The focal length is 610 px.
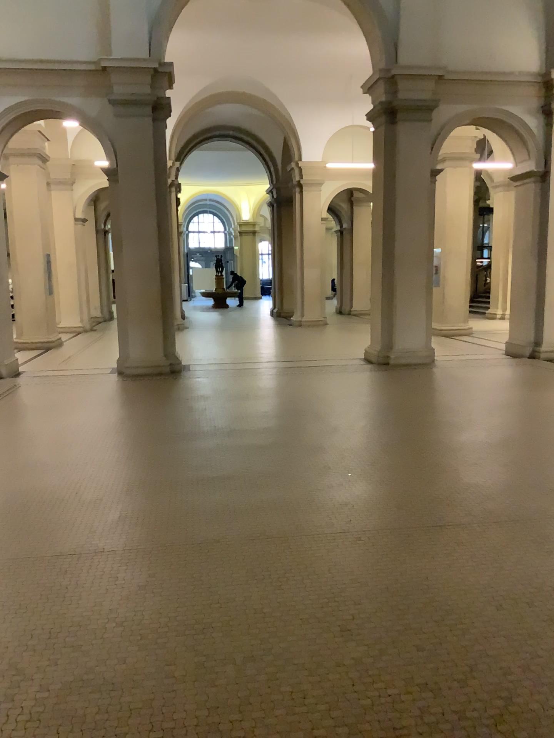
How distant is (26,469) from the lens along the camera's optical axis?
15.5 feet

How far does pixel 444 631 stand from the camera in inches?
103

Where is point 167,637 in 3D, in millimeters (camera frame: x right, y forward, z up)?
(-462, 2611, -1179)

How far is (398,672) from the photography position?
7.80 ft

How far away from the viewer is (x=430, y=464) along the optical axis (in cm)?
474

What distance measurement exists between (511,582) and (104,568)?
2.08 metres

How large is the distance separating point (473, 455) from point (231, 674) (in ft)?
10.1

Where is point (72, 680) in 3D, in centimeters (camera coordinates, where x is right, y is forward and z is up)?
(-78, 234, -122)

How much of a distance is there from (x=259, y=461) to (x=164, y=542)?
1456 millimetres

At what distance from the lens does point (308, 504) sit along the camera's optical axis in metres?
4.07

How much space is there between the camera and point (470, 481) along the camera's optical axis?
4.38 metres

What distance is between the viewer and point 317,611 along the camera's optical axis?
281 centimetres

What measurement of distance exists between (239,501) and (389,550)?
115cm

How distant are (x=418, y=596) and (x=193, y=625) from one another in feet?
3.49

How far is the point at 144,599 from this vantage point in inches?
114

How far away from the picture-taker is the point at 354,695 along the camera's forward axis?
7.40ft

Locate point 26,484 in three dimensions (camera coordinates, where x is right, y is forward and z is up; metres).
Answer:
(-1.82, 4.45, -0.90)
